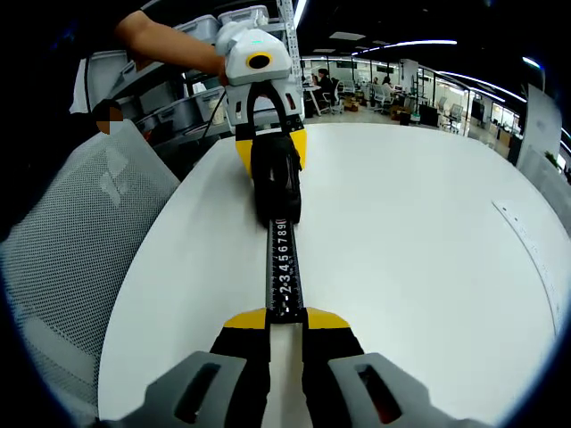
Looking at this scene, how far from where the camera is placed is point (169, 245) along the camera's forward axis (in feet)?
0.653

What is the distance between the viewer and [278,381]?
0.091 m

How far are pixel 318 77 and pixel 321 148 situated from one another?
457.8cm

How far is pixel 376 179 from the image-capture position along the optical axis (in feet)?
0.842

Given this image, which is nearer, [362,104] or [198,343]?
[198,343]

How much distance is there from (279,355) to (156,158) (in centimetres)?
38.5

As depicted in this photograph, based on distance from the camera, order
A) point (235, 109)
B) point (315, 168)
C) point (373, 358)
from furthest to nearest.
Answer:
point (315, 168) > point (235, 109) > point (373, 358)

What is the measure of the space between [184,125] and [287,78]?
1264mm

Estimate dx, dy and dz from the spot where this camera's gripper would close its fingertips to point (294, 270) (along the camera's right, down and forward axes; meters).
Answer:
(0.000, -0.022, 0.019)

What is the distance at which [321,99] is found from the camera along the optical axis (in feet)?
11.977

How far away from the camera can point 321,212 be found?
21.3 centimetres

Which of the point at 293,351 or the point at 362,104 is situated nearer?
the point at 293,351

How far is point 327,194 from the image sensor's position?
0.783 ft

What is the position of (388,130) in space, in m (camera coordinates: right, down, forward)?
(0.299, -0.269, 0.464)

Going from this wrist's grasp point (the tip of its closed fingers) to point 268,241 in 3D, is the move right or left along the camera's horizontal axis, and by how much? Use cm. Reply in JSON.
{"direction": "left", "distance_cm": 2.2}

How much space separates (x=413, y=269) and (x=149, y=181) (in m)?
0.410

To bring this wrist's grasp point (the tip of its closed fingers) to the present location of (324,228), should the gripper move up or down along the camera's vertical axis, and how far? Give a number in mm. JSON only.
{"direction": "up", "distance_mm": 53}

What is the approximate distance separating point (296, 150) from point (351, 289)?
0.514 ft

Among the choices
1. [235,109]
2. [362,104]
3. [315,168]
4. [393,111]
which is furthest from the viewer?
[362,104]

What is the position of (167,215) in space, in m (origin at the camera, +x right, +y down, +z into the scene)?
(-0.191, -0.008, 0.252)

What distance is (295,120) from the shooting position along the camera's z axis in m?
0.207

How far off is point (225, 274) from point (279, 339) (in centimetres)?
7.9

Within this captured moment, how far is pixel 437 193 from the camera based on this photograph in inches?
8.55

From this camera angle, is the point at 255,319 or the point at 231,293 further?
the point at 231,293

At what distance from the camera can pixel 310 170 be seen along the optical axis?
0.293 metres

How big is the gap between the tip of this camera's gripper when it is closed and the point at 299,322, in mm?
13

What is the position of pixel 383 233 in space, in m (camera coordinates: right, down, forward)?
(0.098, 0.014, 0.179)
